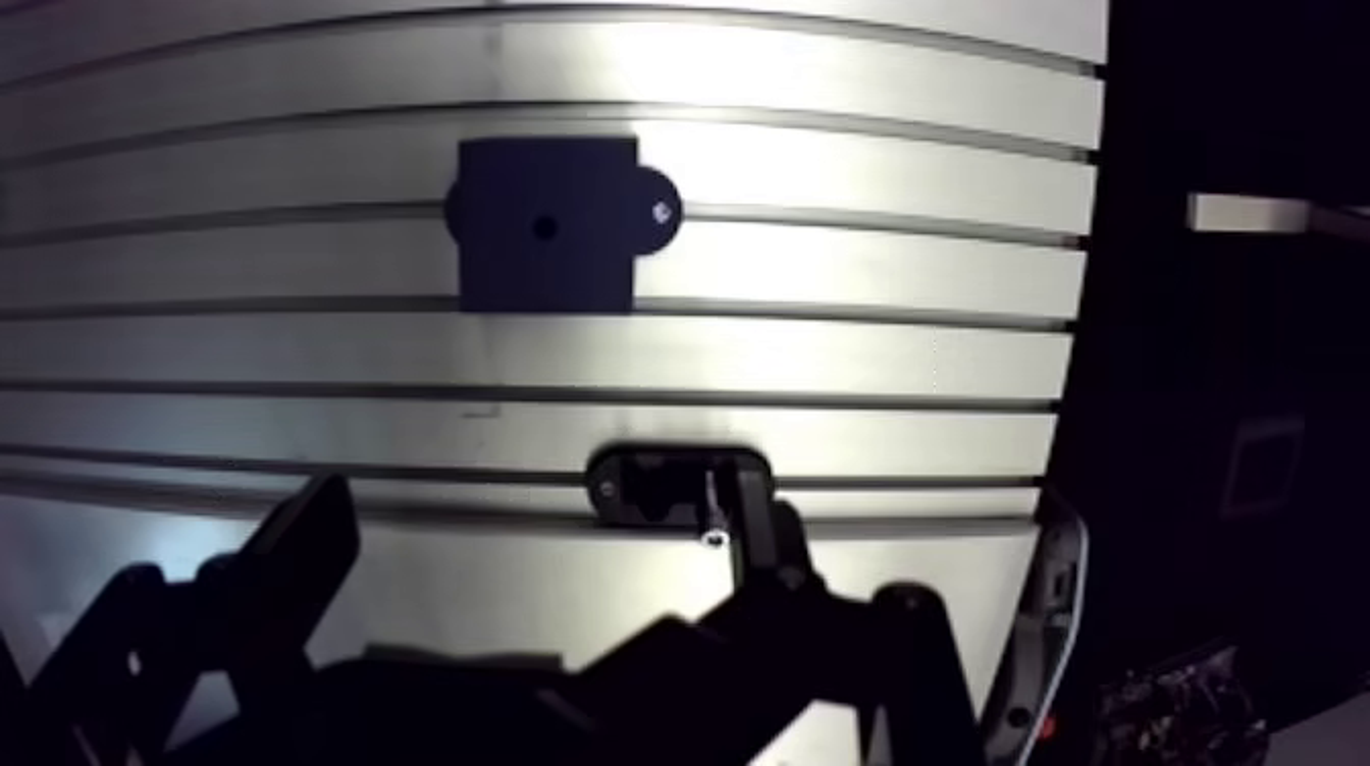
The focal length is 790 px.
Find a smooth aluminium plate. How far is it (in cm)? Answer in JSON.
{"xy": [739, 166], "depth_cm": 37.5}
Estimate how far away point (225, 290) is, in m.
0.385
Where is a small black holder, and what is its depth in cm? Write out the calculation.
Pixel: (559, 208)
Endpoints: (563, 139), (563, 310)
Size in pixels = 310 - 139 = 171 px
Real size ~ 7.2 cm
Depth = focal length * real size / size in pixels = 790 * 7.2 / 171 = 33.3 cm
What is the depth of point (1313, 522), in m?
1.647
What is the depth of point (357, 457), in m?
0.423
